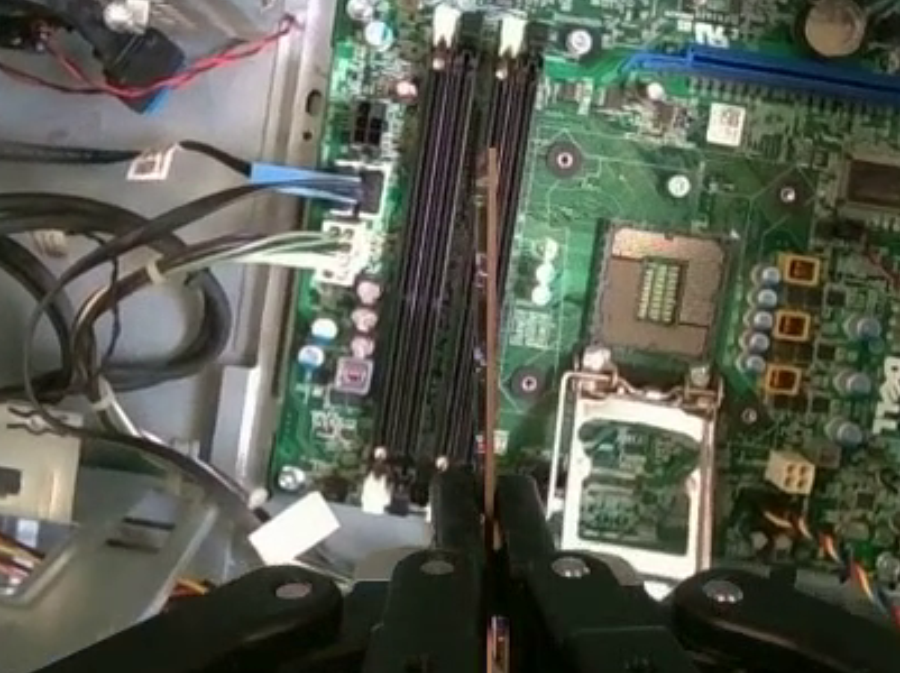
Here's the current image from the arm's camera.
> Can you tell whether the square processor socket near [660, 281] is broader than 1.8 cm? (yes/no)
yes
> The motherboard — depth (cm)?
28.2 cm
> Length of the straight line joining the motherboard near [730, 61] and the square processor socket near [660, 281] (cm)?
7.5 cm
